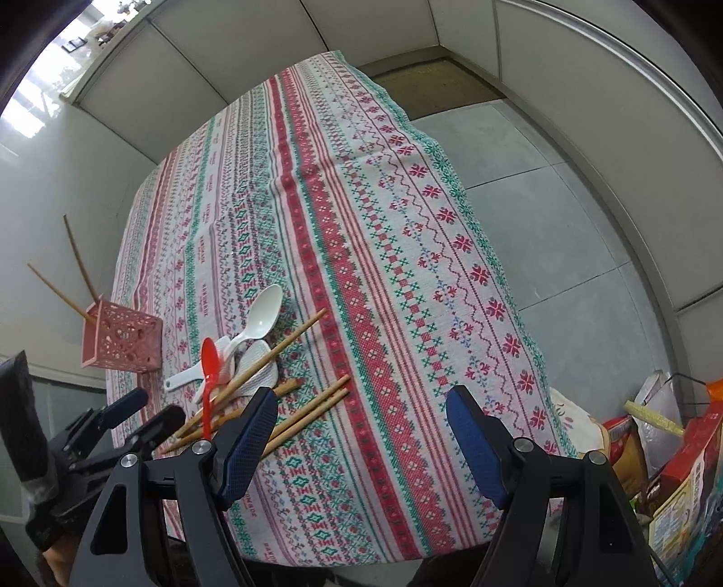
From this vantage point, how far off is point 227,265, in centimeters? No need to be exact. Close to 28 cm.
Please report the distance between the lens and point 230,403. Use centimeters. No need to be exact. 24 cm.
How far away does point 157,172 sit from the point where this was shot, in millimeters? Approximately 467 mm.
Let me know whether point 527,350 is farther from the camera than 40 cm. No.
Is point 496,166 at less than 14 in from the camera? No.
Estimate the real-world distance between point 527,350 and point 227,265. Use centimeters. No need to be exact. Somewhere around 30 cm.
